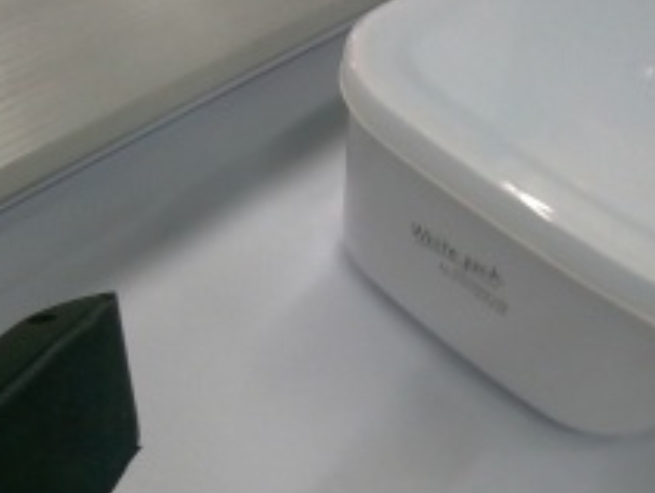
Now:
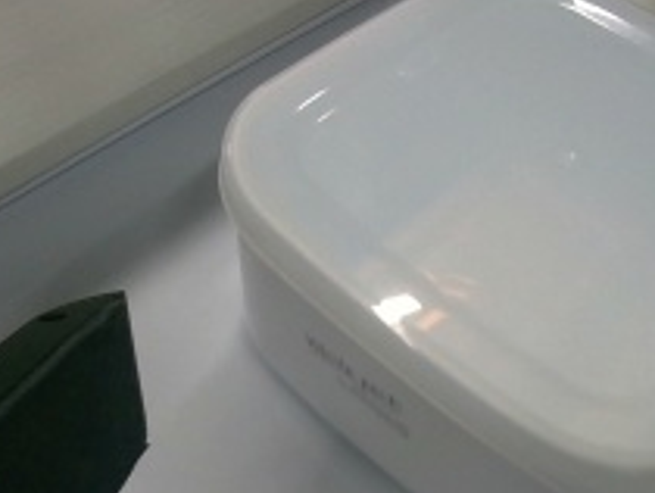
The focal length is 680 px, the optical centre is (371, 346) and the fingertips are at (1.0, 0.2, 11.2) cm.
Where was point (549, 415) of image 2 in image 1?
[653, 263]
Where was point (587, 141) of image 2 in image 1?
out of view
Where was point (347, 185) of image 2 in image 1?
[458, 84]
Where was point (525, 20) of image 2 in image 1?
out of view
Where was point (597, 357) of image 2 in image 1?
out of view
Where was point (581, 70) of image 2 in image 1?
out of view
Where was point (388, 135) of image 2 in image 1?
[491, 48]
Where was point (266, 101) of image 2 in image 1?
[380, 21]
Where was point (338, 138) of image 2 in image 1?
[448, 49]
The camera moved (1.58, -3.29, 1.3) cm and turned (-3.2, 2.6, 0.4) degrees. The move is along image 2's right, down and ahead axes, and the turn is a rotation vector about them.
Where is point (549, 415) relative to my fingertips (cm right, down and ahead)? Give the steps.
In image 1: (653, 263)
Lens distortion: small
With the camera's turn undone = (653, 263) rotated by (3.2, -2.6, -0.4) degrees = (619, 224)
Disparity in y = 224 − 415 = -191 px
Pixels from centre = 224 − 346 = -122 px
Depth = (focal length × move down − pixels from centre × move ahead) / disparity = (680 × (-3.29) − (-122) × 1.3) / (-191) = (-2237.2 − (-158.6)) / (-191) = -2078.6 / (-191) = 10.9 cm
Right of the camera = (x − centre x) × depth / focal length = (549 − 371) × 10.9 / 680 = 2.9 cm
Down from the camera = (y − centre y) × depth / focal length = (415 − 346) × 10.9 / 680 = 1.1 cm
From the fingertips = (right, down, depth) − fingertips = (2.9, 1.1, 10.9) − (1.0, 0.2, 11.2) = (1.9, 0.9, -0.3) cm
Between the fingers? yes
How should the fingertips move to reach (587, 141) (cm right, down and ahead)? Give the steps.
In image 1: out of view, so can't triangulate
Depth by eye ≈ 14.4 cm
Right of the camera = (x − centre x) × depth / focal length = (587 − 371) × 14.4 / 680 = 4.6 cm
Down from the camera = (y − centre y) × depth / focal length = (141 − 346) × 14.4 / 680 = -4.3 cm
From the fingertips = (right, down, depth) − fingertips = (4.6, -4.3, 14.4) − (1.0, 0.2, 11.2) = (3.6, -4.5, 3.2) cm
Between the fingers? no
